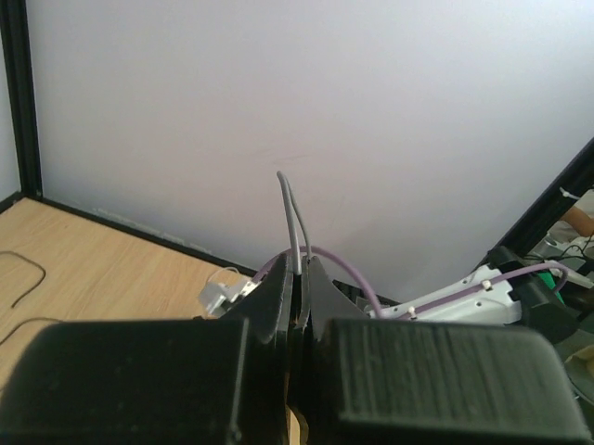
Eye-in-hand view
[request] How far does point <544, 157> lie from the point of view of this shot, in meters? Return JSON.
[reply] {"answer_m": 0.635}
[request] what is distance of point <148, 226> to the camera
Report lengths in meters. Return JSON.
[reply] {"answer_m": 0.855}
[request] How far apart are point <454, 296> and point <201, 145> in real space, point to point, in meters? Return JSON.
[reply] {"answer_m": 0.524}
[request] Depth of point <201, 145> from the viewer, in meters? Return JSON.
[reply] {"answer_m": 0.714}
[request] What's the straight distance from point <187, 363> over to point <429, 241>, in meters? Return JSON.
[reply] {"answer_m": 0.799}
